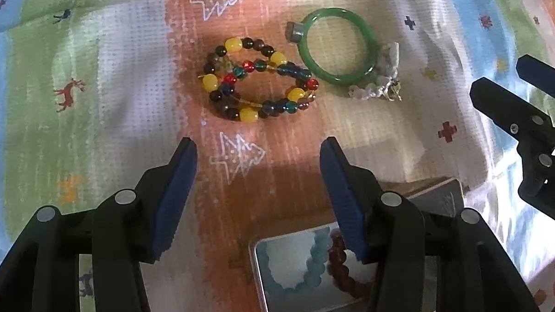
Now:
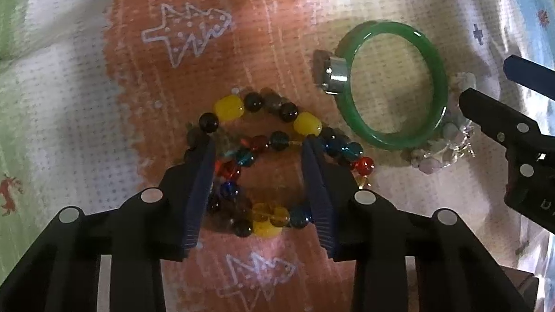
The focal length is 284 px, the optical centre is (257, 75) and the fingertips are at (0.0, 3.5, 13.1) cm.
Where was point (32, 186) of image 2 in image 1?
[95, 84]
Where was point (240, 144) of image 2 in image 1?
[237, 66]
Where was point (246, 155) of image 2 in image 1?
[241, 71]
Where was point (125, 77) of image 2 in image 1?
[175, 22]
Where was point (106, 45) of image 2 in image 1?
[167, 2]
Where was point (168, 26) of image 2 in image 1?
out of view
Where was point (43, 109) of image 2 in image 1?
[116, 37]
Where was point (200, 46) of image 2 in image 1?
[221, 10]
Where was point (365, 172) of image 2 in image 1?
[312, 87]
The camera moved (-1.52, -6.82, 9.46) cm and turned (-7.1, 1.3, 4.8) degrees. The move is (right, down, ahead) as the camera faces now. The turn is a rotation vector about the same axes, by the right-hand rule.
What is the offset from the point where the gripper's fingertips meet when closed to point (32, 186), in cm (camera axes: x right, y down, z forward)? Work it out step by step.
In image 1: (95, 84)
Lens distortion: too large to triangulate
Depth ≈ 11.1 cm
Right of the camera ≈ -12.5 cm
Down from the camera ≈ 6.2 cm
Offset = (right, down, depth) - fingertips = (-12.5, 6.2, 11.1) - (0.0, 3.5, 13.1) = (-12.5, 2.7, -2.0) cm
If I closed now, would that point be between the fingertips? no
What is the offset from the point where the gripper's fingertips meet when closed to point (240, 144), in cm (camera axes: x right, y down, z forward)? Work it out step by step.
In image 1: (237, 66)
Lens distortion: small
Without the rotation = (237, 66) rotated by (7.1, -1.3, -4.8) degrees = (228, 32)
Shift in y = 32 - 144 = -112 px
Pixels from centre = 32 - 75 = -43 px
Depth = (focal length × move down - pixels from centre × move ahead) / shift = (284 × (-6.82) - (-43) × 9.46) / (-112) = (-1936.88 - (-406.78)) / (-112) = -1530.1 / (-112) = 13.7 cm
Right of the camera = (x - centre x) × depth / focal length = (240 - 257) × 13.7 / 284 = -0.8 cm
Down from the camera = (y - centre y) × depth / focal length = (144 - 75) × 13.7 / 284 = 3.3 cm
Offset = (right, down, depth) - fingertips = (-0.8, 3.3, 13.7) - (0.0, 3.5, 13.1) = (-0.8, -0.2, 0.6) cm
If I closed now, would that point be between the fingertips? maybe
